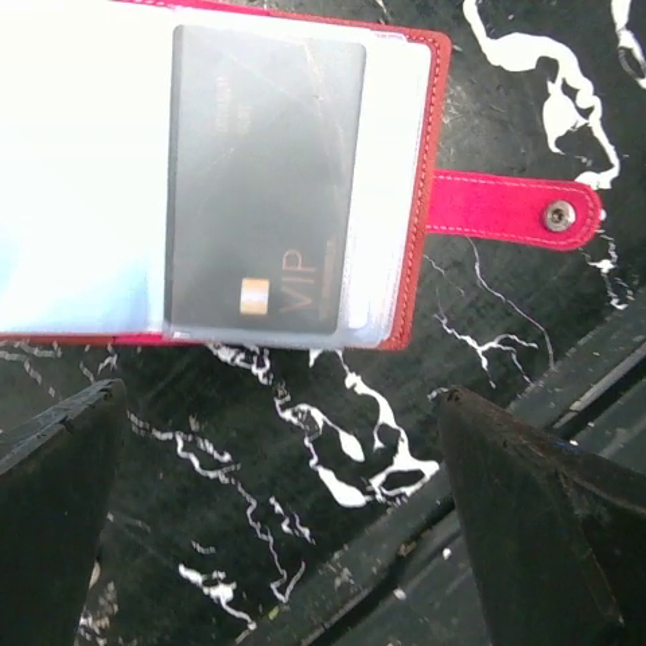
**To look directly at the red card holder located at [528, 211], should a person sharing the camera's viewpoint turn right or left?**
Right.

**If you faced the camera, which of your ears, right or left, would be farther from the red card holder located at [528, 211]?**
Right.

